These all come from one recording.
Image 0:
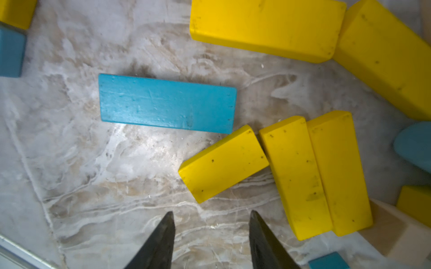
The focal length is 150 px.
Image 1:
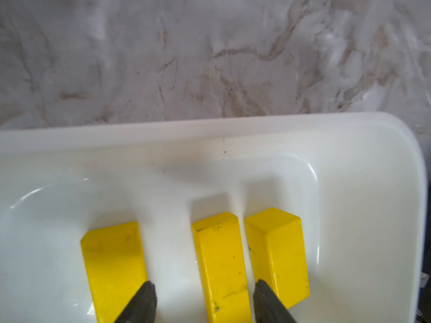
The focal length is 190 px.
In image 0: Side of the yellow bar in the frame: right.
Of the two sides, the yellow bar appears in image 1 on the left.
